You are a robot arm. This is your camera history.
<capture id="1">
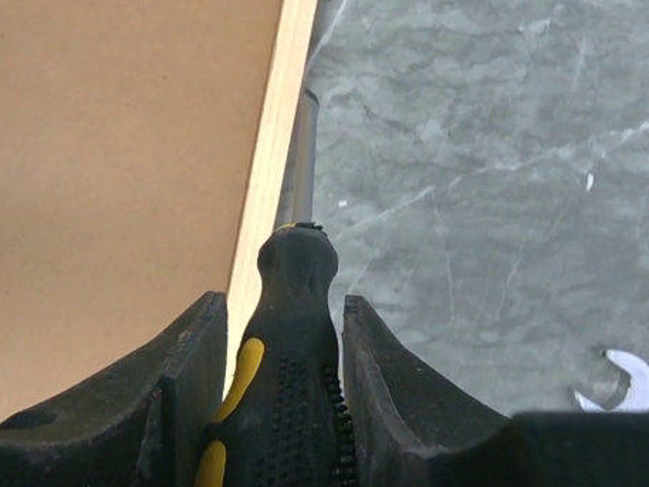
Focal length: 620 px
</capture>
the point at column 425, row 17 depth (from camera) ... 30.8 cm
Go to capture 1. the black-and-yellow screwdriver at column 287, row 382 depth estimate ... 11.5 cm
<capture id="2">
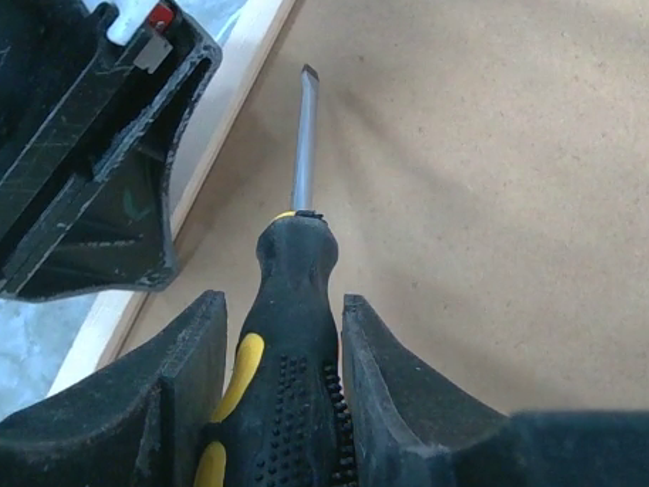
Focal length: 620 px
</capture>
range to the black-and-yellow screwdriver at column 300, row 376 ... 11.6 cm
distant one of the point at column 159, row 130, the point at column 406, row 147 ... the point at column 406, row 147
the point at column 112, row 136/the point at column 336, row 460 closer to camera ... the point at column 336, row 460
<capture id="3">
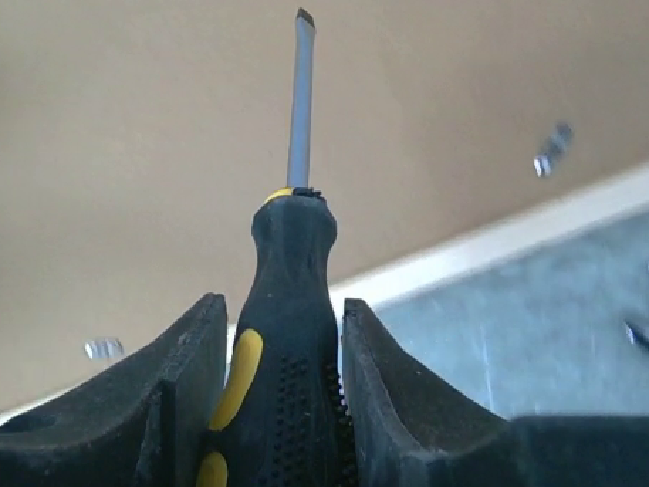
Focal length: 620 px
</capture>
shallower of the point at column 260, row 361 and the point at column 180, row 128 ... the point at column 260, row 361
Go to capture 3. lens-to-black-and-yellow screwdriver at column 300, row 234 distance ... 14.6 cm
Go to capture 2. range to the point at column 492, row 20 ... 23.8 cm
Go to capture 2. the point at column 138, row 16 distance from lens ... 14.5 cm
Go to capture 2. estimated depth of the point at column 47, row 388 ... 27.5 cm
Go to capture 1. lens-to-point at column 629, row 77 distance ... 32.1 cm
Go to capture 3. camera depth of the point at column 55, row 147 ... 33.1 cm
